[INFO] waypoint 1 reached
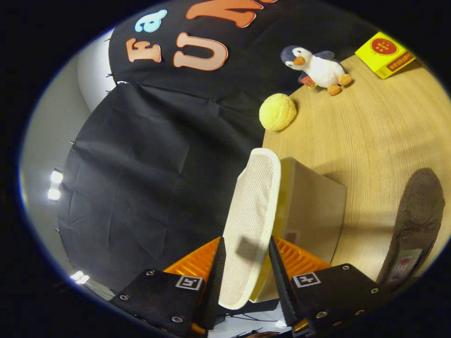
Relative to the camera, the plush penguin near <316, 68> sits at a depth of 11.3 inches.
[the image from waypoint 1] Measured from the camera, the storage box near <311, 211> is 7.5 inches away.
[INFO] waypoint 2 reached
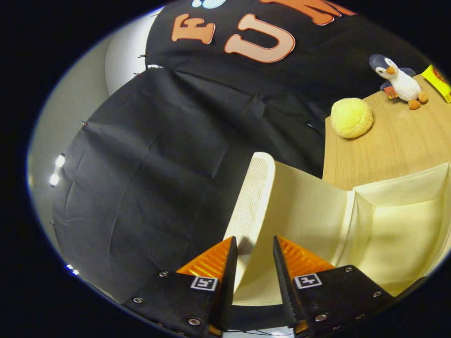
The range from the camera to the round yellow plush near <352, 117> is 13.0 inches.
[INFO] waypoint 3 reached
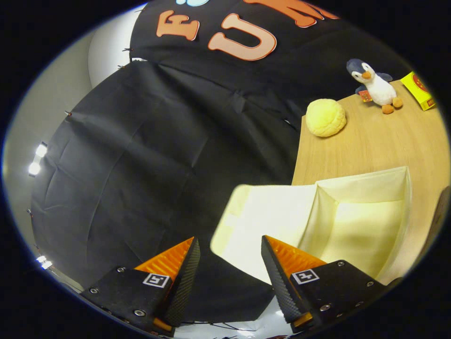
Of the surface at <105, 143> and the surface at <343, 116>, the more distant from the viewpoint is the surface at <105, 143>.
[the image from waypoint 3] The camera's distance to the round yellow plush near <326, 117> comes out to 16.2 inches.
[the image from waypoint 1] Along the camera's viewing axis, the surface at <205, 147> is 38.0 inches out.
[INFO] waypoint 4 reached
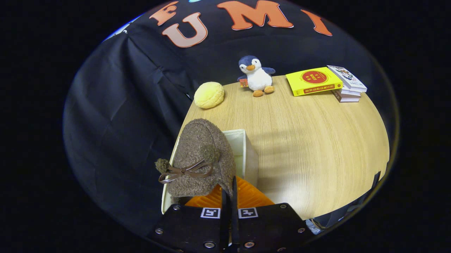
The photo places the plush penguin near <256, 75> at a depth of 17.9 inches.
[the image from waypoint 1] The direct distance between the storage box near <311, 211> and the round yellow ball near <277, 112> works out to 17.0 inches.
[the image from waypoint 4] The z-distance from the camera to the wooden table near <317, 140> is 12.2 inches.
